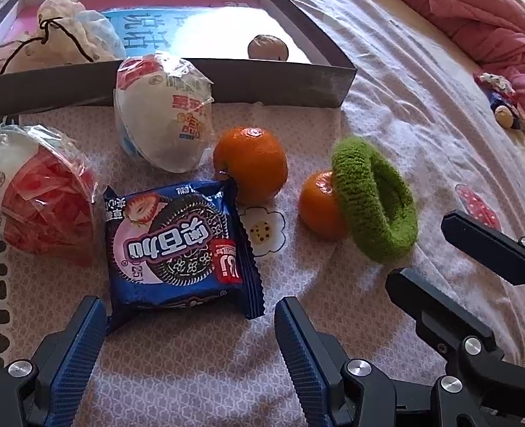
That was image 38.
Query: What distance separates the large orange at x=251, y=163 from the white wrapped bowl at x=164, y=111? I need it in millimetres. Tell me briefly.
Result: About 49 mm.
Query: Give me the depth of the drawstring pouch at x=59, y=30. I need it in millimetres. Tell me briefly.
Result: About 164 mm.
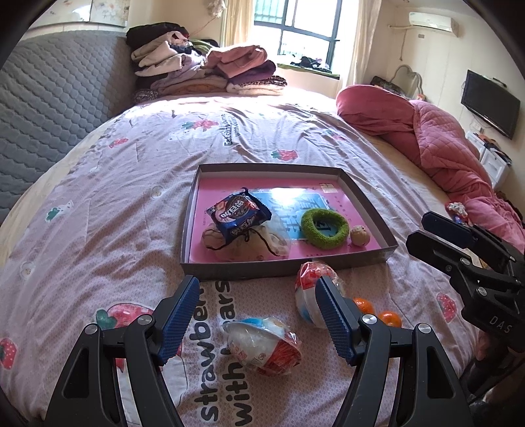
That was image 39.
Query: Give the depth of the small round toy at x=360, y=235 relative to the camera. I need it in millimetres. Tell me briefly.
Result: I'd say 268 mm.
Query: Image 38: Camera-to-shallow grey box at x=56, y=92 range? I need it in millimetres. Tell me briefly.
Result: Approximately 170 mm.
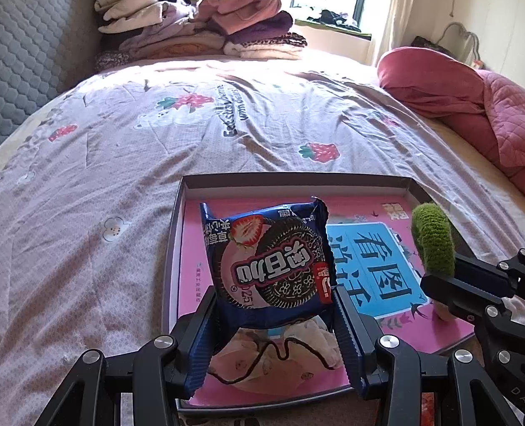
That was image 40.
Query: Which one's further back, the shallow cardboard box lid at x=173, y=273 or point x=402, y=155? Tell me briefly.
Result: Point x=402, y=155 is deeper.
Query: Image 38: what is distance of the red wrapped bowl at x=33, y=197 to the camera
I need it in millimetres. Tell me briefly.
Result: Roughly 98 mm.
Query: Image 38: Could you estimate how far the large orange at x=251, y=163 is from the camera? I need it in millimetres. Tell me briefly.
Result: It's 162 mm away.
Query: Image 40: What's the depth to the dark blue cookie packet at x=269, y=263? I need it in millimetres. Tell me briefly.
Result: About 105 mm from the camera.
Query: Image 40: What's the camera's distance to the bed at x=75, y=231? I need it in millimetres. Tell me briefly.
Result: 222 mm or so.
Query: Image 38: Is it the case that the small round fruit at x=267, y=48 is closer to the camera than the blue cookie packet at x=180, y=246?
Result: no
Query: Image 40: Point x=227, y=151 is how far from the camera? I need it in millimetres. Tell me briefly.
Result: 363 mm, roughly.
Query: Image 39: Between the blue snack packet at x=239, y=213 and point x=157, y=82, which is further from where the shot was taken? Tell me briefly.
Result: Looks like point x=157, y=82.
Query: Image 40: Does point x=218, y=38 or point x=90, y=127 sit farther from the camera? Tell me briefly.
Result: Point x=218, y=38 is further away.
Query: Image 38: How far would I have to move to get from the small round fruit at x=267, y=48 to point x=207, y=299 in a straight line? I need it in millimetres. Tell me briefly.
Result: I'd say 195 mm.
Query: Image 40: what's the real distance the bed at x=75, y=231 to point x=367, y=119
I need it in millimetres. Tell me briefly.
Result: The distance is about 577 mm.
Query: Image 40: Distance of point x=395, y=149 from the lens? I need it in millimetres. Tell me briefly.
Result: That's 439 mm.
